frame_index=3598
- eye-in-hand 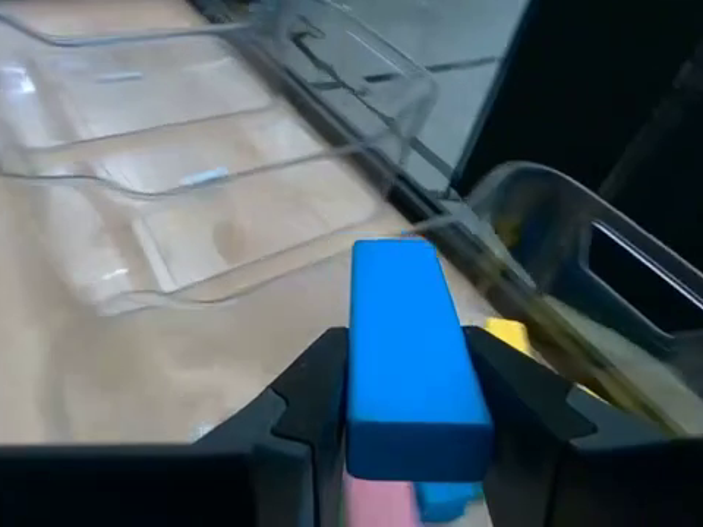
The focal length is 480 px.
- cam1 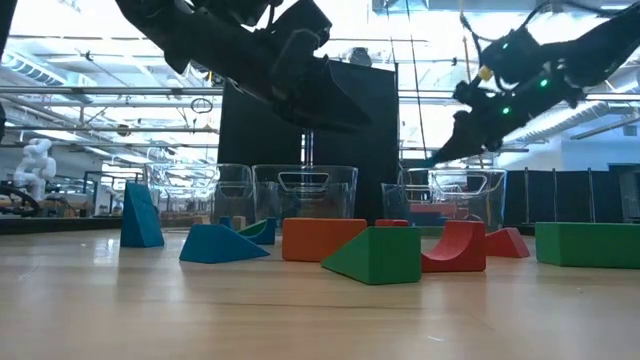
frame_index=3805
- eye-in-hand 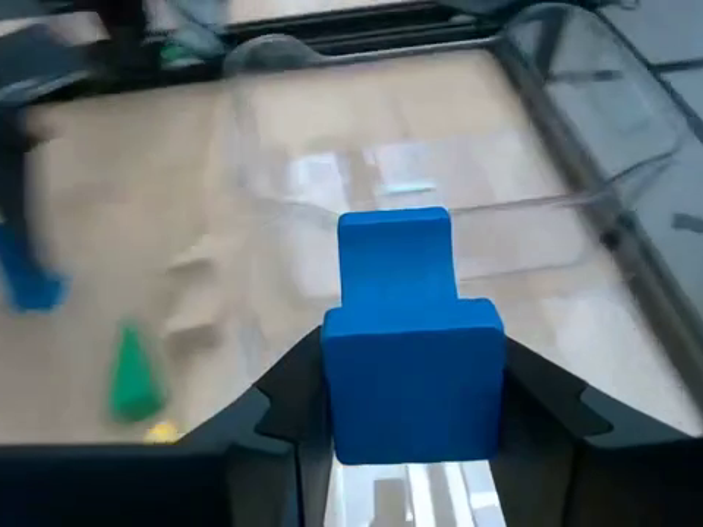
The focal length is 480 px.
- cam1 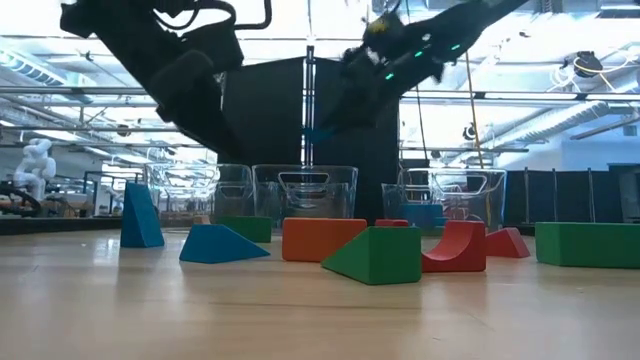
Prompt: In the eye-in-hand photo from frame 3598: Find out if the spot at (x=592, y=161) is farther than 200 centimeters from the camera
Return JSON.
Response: {"result": false}

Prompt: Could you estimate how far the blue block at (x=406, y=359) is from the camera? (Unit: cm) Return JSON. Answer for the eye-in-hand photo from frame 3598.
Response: {"result_cm": 9.0}

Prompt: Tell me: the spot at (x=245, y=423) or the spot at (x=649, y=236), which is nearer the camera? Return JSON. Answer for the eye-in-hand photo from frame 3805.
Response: {"result": "spot at (x=245, y=423)"}

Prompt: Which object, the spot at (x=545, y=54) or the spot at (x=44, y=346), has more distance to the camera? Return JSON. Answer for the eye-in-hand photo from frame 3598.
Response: {"result": "spot at (x=545, y=54)"}

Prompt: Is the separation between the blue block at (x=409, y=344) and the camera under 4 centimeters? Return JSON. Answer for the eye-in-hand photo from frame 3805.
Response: {"result": false}

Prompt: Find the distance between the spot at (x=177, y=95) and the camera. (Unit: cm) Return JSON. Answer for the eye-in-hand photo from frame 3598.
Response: {"result_cm": 43.6}

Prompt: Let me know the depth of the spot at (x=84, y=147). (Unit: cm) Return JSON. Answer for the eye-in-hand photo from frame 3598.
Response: {"result_cm": 36.8}

